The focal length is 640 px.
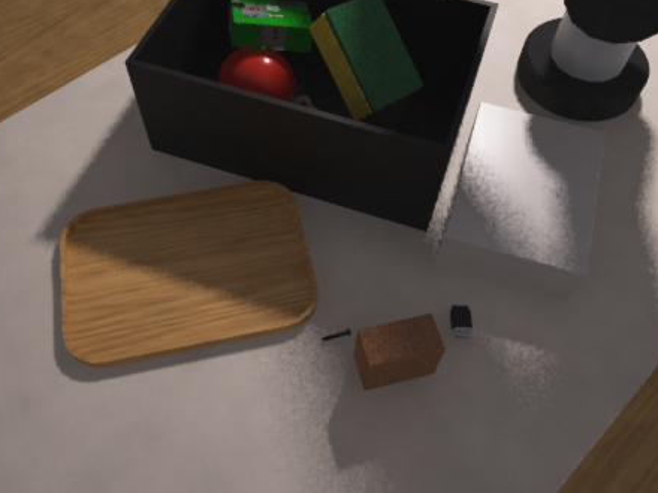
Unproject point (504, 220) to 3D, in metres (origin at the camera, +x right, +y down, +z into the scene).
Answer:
(0.158, -0.024, 0.581)

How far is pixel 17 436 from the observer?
1.686 feet

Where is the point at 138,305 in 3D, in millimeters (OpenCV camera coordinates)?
(-172, 53, 576)

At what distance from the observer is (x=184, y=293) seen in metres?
0.584

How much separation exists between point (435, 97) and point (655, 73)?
0.873 feet

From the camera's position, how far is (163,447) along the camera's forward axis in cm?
51.4

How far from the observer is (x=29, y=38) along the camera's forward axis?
5.651 ft

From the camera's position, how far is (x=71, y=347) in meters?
0.544

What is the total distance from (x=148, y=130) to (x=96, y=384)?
0.851 ft

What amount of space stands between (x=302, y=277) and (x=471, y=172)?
0.616 feet

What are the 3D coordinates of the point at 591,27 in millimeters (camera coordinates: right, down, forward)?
(254, -212, 629)

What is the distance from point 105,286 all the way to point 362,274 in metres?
0.238

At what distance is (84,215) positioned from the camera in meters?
0.616

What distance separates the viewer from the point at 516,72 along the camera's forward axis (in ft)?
2.469

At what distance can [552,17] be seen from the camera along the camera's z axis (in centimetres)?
80.6

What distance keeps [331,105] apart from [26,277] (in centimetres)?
36.0

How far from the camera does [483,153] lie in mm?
622

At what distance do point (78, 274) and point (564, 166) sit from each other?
469mm
